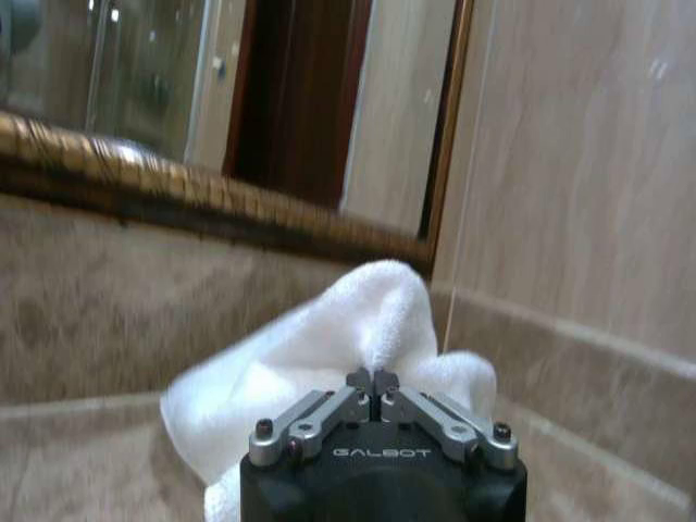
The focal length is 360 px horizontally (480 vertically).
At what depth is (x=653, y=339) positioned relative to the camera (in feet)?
1.427

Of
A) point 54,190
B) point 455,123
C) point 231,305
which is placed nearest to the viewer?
point 54,190

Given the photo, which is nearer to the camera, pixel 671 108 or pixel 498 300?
pixel 671 108

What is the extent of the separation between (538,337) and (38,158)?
583mm

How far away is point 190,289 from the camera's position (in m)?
0.327

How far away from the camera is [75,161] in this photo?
26.6 cm

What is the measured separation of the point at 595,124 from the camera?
509 millimetres

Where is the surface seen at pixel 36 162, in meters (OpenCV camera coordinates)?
(-0.229, -0.054, 0.253)

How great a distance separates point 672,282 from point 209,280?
53.6 centimetres

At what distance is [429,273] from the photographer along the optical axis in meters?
0.554

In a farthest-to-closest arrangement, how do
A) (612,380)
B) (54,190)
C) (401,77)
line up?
(401,77) > (612,380) > (54,190)

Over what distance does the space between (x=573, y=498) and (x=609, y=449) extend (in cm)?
14.2

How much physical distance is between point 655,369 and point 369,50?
71.2cm

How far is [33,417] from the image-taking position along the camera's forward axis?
0.863 feet

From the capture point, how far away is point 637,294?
1.481 feet

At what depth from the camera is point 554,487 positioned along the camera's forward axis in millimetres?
350

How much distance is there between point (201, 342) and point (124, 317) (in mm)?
68

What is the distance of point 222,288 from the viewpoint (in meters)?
0.345

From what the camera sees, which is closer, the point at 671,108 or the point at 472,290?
the point at 671,108

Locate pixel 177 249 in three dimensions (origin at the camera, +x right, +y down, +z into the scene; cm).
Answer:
(-16.0, -0.9, 31.9)

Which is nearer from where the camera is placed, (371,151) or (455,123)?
(455,123)

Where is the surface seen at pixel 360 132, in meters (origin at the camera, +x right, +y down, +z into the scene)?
(0.016, -0.231, 0.833)

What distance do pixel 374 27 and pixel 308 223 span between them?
1.971 feet
